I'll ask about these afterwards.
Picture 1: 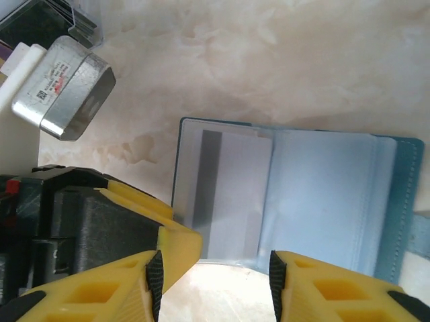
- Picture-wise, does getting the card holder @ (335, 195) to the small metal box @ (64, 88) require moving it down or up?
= up
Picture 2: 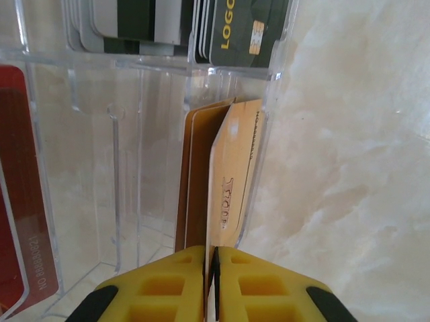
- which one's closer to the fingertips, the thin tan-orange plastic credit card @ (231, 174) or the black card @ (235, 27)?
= thin tan-orange plastic credit card
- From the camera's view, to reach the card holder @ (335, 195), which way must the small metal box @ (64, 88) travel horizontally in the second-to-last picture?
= right
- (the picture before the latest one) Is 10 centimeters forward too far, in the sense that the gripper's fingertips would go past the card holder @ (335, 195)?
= Yes
